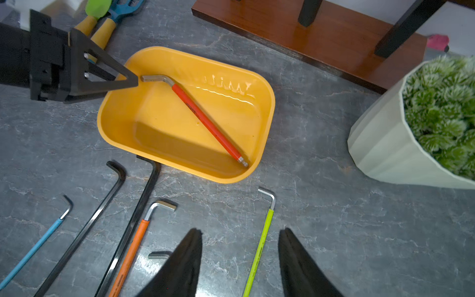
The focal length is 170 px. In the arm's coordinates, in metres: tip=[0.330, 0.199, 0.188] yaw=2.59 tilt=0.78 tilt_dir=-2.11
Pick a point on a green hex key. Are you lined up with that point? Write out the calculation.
Green hex key: pixel (260, 247)
Spot straight below the gripper: (239, 217)
Gap right in the image ≈ 0.031 m
Gap up in the image ≈ -0.037 m
Image right, in the arm's axes = (cos(yaw), sin(yaw)) = (cos(2.59), sin(2.59)) = (-0.852, 0.524)
Image up, in the arm's axes = (-sin(yaw), cos(yaw)) = (-0.524, -0.852)
Move = gap right × image right + gap up × image up = 0.031 × (-0.852, 0.524) + (-0.037) × (-0.524, -0.852) = (-0.007, 0.048) m
New position = tip + move = (0.330, 0.199) + (-0.007, 0.048) = (0.323, 0.247) m
Distance to move = √((-0.007)² + 0.048²) = 0.049 m
Lined up (within 0.02 m)? 0.049 ≥ 0.02, so no
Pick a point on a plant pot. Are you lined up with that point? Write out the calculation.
Plant pot: pixel (380, 144)
Spot straight below the gripper: (239, 217)
Gap right in the image ≈ 0.177 m
Gap up in the image ≈ 0.088 m
Image right, in the arm's axes = (cos(yaw), sin(yaw)) = (cos(2.59), sin(2.59)) = (-0.852, 0.524)
Image up, in the arm's axes = (-sin(yaw), cos(yaw)) = (-0.524, -0.852)
Move = gap right × image right + gap up × image up = 0.177 × (-0.852, 0.524) + 0.088 × (-0.524, -0.852) = (-0.197, 0.018) m
New position = tip + move = (0.330, 0.199) + (-0.197, 0.018) = (0.133, 0.217) m
Distance to move = √((-0.197)² + 0.018²) = 0.198 m
Lined up (within 0.02 m)? 0.198 ≥ 0.02, so no
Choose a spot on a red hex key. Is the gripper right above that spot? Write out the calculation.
Red hex key: pixel (205, 121)
Spot straight below the gripper: (239, 217)
Gap right in the image ≈ -0.059 m
Gap up in the image ≈ 0.146 m
Image right, in the arm's axes = (cos(yaw), sin(yaw)) = (cos(2.59), sin(2.59)) = (-0.852, 0.524)
Image up, in the arm's axes = (-sin(yaw), cos(yaw)) = (-0.524, -0.852)
Move = gap right × image right + gap up × image up = -0.059 × (-0.852, 0.524) + 0.146 × (-0.524, -0.852) = (-0.026, -0.155) m
New position = tip + move = (0.330, 0.199) + (-0.026, -0.155) = (0.304, 0.044) m
Distance to move = √((-0.026)² + (-0.155)²) = 0.157 m
Lined up (within 0.02 m)? 0.157 ≥ 0.02, so no
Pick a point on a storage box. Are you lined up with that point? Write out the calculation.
Storage box: pixel (269, 103)
Spot straight below the gripper: (239, 217)
Gap right in the image ≈ 0.045 m
Gap up in the image ≈ 0.154 m
Image right, in the arm's axes = (cos(yaw), sin(yaw)) = (cos(2.59), sin(2.59)) = (-0.852, 0.524)
Image up, in the arm's axes = (-sin(yaw), cos(yaw)) = (-0.524, -0.852)
Move = gap right × image right + gap up × image up = 0.045 × (-0.852, 0.524) + 0.154 × (-0.524, -0.852) = (-0.119, -0.108) m
New position = tip + move = (0.330, 0.199) + (-0.119, -0.108) = (0.211, 0.091) m
Distance to move = √((-0.119)² + (-0.108)²) = 0.161 m
Lined up (within 0.02 m)? 0.161 ≥ 0.02, so no
